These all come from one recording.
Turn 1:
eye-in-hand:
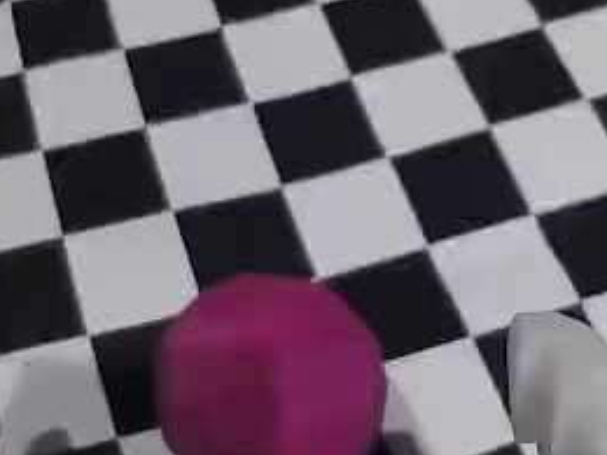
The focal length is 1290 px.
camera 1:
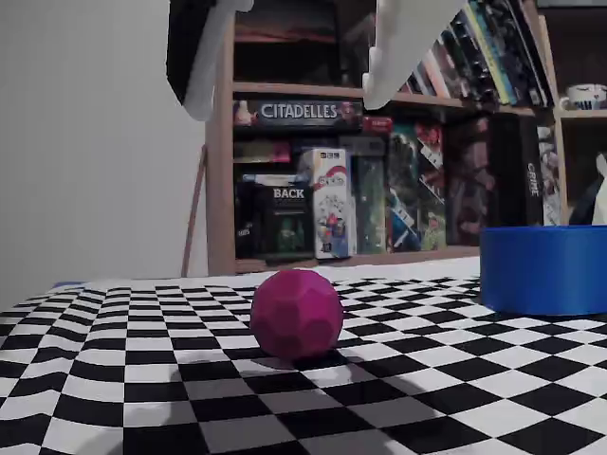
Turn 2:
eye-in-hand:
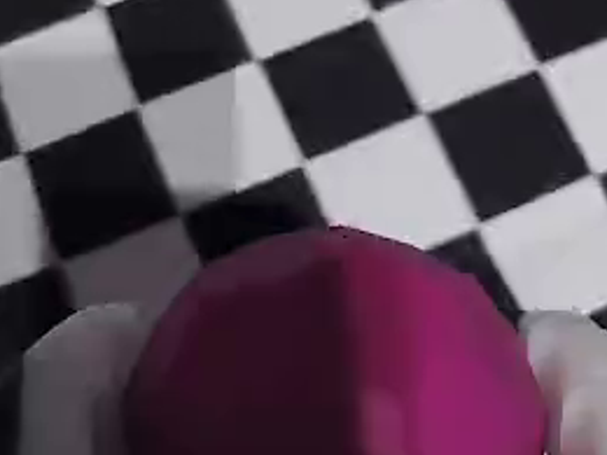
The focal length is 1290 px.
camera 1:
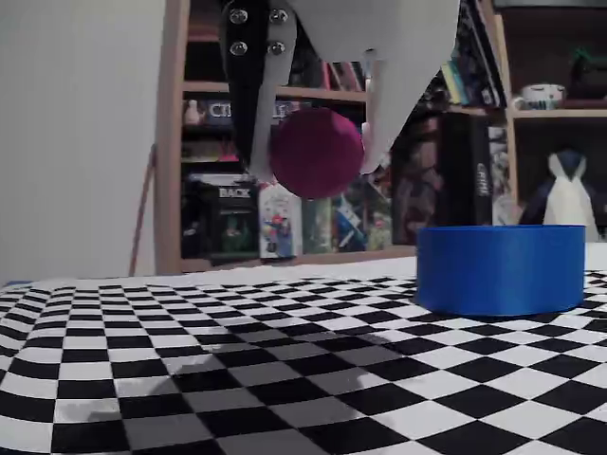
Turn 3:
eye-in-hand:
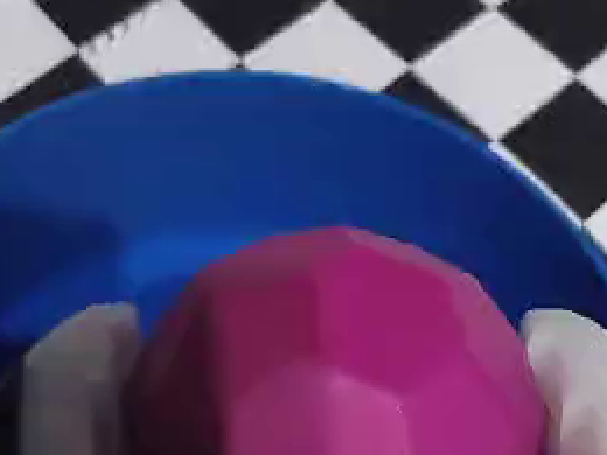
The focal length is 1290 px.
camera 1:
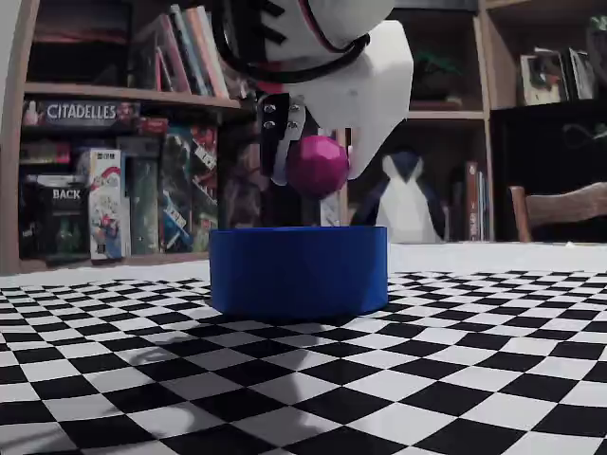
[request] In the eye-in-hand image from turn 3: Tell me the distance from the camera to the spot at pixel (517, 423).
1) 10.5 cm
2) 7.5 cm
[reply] 1
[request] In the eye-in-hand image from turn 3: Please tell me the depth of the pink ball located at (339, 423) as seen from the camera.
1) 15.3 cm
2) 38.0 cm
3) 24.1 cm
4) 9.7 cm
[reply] 4
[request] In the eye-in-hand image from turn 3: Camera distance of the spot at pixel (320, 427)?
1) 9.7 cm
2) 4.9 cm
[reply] 1
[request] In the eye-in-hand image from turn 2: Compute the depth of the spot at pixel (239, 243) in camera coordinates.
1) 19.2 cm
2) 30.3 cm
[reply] 1
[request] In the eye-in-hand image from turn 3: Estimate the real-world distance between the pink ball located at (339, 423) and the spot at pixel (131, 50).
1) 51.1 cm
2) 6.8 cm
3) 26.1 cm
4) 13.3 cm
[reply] 4
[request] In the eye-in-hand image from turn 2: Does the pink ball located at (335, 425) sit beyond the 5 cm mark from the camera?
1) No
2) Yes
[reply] 2
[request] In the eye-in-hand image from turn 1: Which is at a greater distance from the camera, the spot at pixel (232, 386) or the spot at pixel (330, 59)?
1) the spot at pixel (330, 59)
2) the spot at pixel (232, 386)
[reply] 1
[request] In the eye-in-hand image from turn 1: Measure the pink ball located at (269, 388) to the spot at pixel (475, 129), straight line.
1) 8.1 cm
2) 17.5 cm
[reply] 1
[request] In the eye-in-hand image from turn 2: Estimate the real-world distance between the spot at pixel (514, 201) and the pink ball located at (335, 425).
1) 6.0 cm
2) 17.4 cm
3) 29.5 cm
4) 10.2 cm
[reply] 4
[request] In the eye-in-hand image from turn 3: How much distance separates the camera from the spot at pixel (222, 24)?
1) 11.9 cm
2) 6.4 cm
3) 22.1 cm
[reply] 3
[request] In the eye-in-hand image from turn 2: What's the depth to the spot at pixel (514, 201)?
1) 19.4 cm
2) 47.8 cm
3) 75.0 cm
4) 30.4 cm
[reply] 1
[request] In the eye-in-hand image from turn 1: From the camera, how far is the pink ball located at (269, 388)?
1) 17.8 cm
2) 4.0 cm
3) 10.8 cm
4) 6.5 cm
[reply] 1
